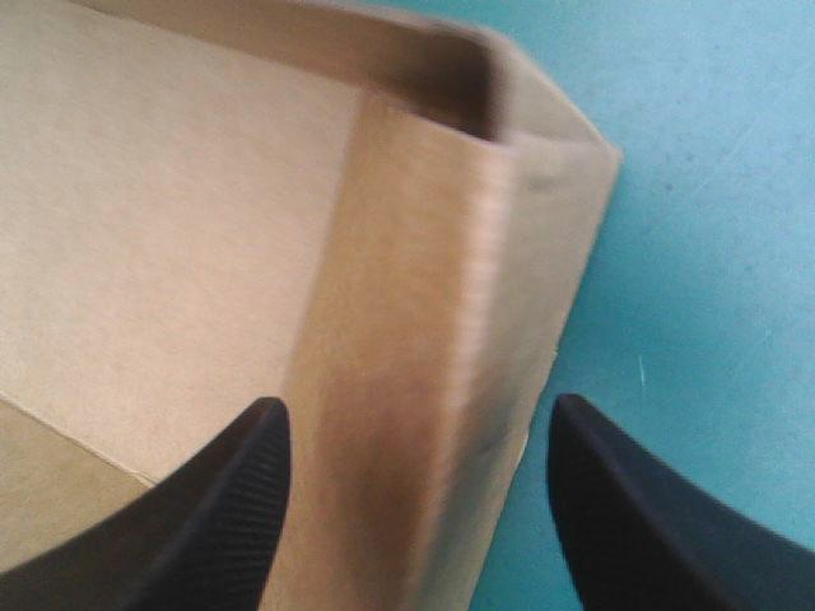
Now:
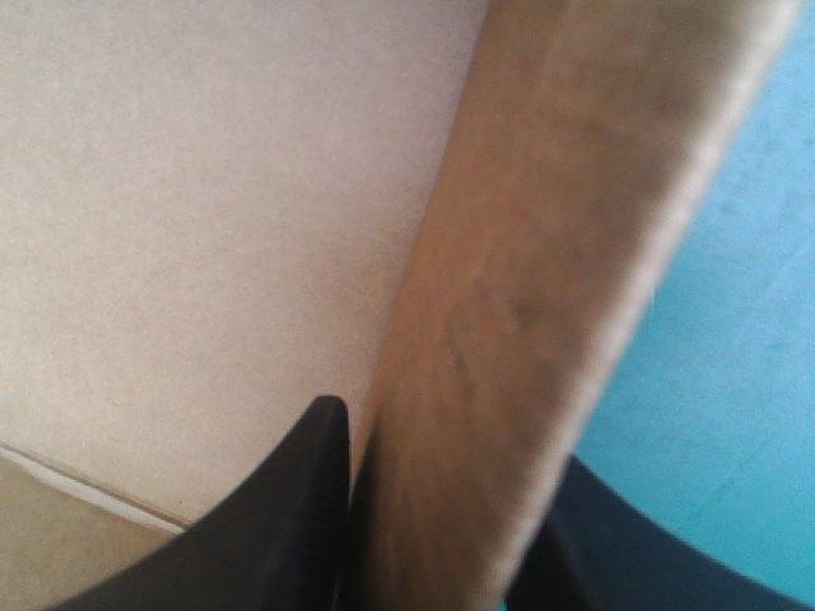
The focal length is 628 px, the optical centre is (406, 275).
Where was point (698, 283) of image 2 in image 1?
[663, 369]
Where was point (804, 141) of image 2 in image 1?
[730, 264]
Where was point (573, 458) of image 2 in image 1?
on the gripper
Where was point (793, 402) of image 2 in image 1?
[750, 468]
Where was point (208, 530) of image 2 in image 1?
on the gripper
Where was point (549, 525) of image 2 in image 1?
on the gripper
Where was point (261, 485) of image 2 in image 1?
on the gripper
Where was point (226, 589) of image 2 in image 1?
on the gripper
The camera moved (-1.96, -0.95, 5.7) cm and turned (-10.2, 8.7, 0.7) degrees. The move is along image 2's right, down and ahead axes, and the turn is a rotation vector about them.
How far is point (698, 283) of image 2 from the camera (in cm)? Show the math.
In image 1: (663, 369)
Lens distortion: small
Corrected for the turn = (663, 369) rotated by (10.2, -8.7, -0.7) degrees = (556, 252)
Disparity in x = 556 − 698 = -142 px
Pixels from centre = 556 − 406 = 150 px
Depth = (focal length × move right − pixels from centre × move ahead) ÷ disparity = (628 × (-1.96) − 150 × 5.7) ÷ (-142) = (-1230.88 − 855) ÷ (-142) = -2085.88 ÷ (-142) = 14.7 cm
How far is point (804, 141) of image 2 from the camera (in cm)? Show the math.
In image 1: (730, 264)
Lens distortion: small
Corrected for the turn = (730, 264) rotated by (10.2, -8.7, -0.7) degrees = (621, 151)
Disparity in x = 621 − 804 = -183 px
Pixels from centre = 621 − 406 = 215 px
Depth = (focal length × move right − pixels from centre × move ahead) ÷ disparity = (628 × (-1.96) − 215 × 5.7) ÷ (-183) = (-1230.88 − 1225.5) ÷ (-183) = -2456.38 ÷ (-183) = 13.4 cm
